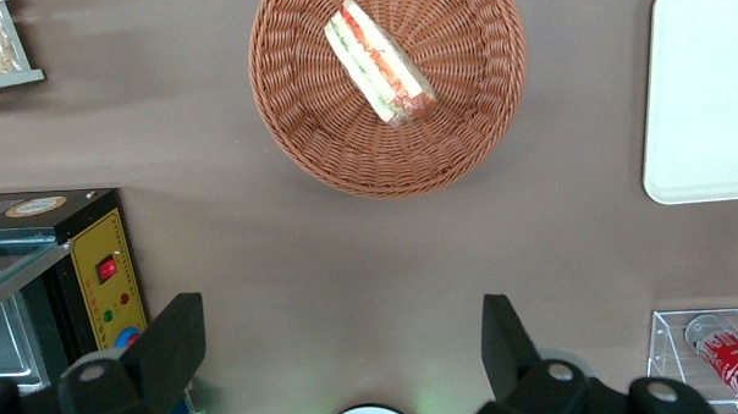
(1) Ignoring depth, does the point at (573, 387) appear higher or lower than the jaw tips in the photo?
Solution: In the photo, the point at (573, 387) appears lower than the jaw tips.
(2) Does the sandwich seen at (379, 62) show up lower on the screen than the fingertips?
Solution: No.
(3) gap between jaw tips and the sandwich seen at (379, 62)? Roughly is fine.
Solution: 321mm in a straight line.
